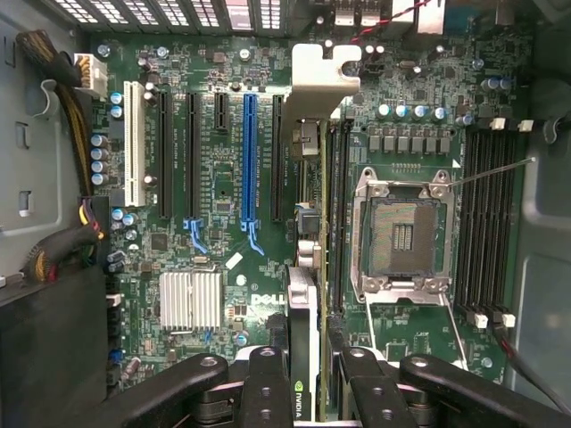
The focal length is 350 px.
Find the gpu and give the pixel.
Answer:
[303,313]

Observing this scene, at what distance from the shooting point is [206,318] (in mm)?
262

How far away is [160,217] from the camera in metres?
0.254

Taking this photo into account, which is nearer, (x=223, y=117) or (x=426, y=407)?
(x=426, y=407)

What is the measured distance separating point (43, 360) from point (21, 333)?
24mm

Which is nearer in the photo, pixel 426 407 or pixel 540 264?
pixel 426 407

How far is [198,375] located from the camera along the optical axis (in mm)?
93

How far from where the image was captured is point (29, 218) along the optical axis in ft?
0.665

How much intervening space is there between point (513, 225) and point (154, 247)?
0.272 metres

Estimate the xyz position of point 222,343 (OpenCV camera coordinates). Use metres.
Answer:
(-0.048, 0.096, 0.269)

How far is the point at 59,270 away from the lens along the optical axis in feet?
0.666

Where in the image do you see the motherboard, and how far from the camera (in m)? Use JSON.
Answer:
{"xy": [223, 267], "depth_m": 0.264}

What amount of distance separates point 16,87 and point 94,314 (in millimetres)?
141

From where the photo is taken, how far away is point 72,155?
242mm

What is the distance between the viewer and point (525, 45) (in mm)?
257

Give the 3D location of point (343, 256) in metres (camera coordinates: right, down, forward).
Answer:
(0.045, 0.029, 0.264)

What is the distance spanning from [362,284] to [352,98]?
0.138 m

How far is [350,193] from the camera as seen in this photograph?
10.27 inches

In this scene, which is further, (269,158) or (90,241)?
(269,158)
